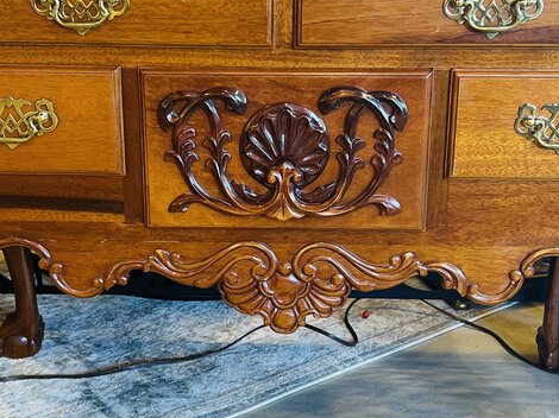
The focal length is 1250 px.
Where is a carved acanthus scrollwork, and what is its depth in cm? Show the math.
Pixel: (277, 278)
Edge pixels: (106, 276), (426, 273)
Size in the image = sqrt((426 - 106)^2 + (276 - 273)^2) = 320 px
Physical size: about 35.0 cm
Distance = focal length * physical size / size in the image = 1250 * 35.0 / 320 = 136.7 cm
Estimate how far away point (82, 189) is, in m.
1.352
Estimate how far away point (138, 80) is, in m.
1.319
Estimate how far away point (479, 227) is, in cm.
135.0
